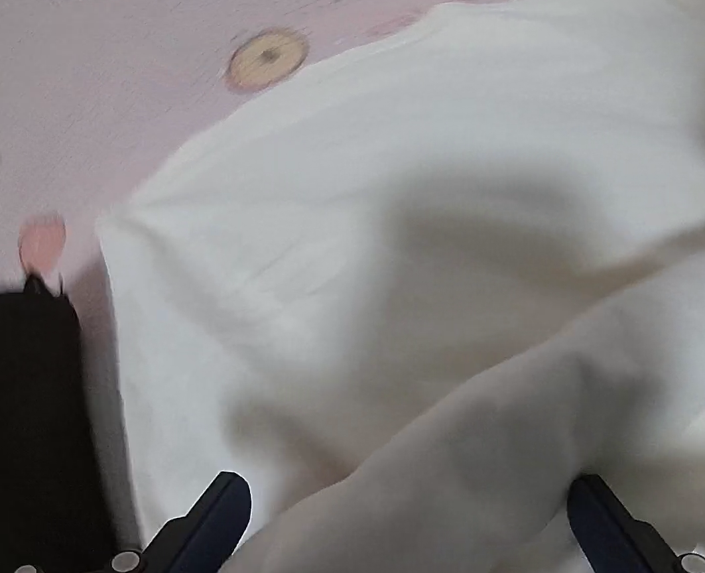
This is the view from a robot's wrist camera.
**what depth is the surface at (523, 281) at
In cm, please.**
About 13.1 cm

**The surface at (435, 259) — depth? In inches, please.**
About 5.7 in

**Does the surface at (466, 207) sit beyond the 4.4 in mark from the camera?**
Yes

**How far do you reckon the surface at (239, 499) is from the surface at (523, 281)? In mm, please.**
About 114 mm

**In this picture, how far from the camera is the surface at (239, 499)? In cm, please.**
About 9.7 cm

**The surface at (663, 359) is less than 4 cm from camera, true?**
No

